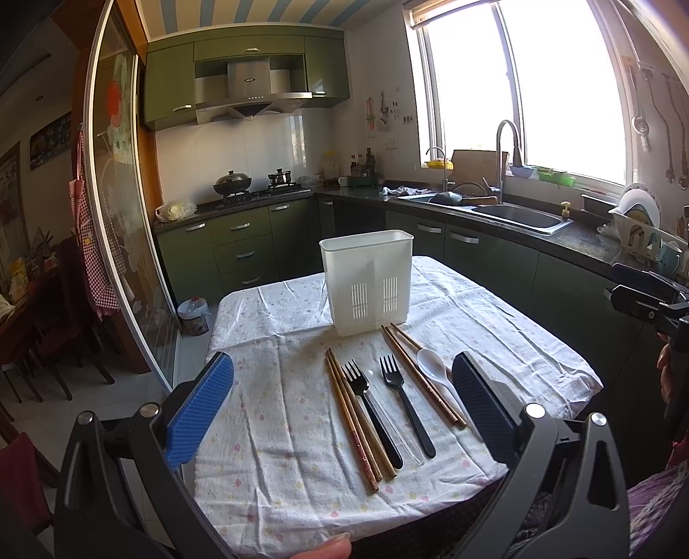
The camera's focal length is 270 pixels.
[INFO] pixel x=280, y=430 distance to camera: 11 inches
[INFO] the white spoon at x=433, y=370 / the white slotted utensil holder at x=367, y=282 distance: 7 inches
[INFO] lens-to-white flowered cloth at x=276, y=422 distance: 12 inches
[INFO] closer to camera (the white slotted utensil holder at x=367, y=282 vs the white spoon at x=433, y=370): the white spoon
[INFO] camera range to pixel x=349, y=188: 77 inches
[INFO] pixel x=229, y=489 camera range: 8 inches
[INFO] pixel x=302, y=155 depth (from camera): 94 inches
